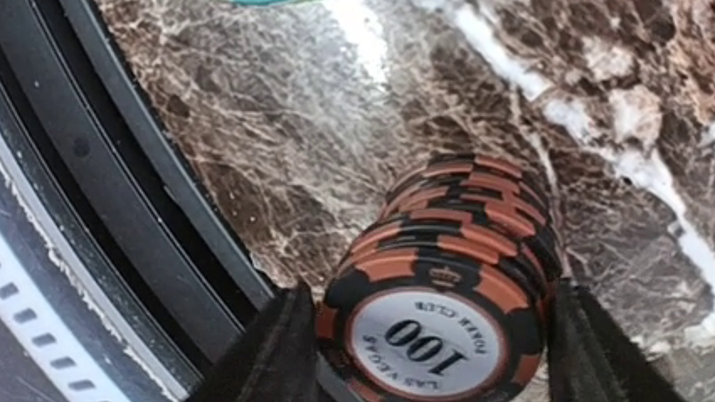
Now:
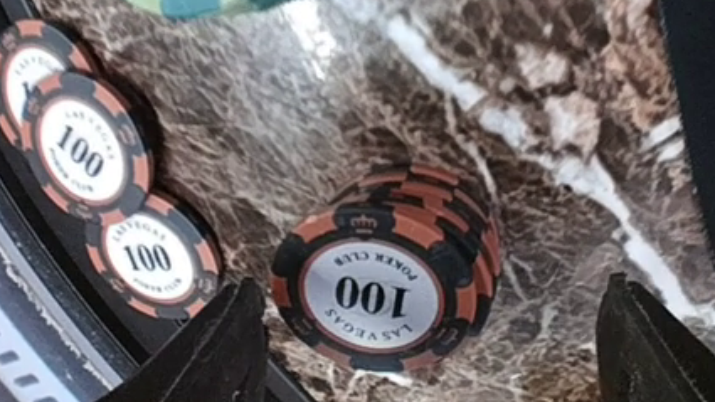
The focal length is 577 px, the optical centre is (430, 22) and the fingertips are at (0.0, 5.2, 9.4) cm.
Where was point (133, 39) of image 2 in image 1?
[191, 23]
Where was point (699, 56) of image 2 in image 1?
out of view
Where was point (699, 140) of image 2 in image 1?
out of view
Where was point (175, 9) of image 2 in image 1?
out of view
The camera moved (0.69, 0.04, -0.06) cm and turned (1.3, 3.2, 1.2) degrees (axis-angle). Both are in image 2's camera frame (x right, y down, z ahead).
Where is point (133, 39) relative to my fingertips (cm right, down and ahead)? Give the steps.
In image 1: (191, 23)
Lens distortion: too large to triangulate
Depth by eye ≈ 11.8 cm
Right of the camera ≈ -6.7 cm
Down from the camera ≈ 0.4 cm
From the fingertips = (right, down, depth) − fingertips = (-6.7, 0.4, 11.8) − (0.0, 5.2, 9.4) = (-6.7, -4.8, 2.4) cm
Between the fingers? no
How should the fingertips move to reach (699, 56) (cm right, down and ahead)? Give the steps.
In image 1: out of view, so can't triangulate
Depth by eye ≈ 10.9 cm
Right of the camera ≈ 5.5 cm
Down from the camera ≈ 0.7 cm
From the fingertips = (right, down, depth) − fingertips = (5.5, 0.7, 10.9) − (0.0, 5.2, 9.4) = (5.5, -4.5, 1.5) cm
Between the fingers? no
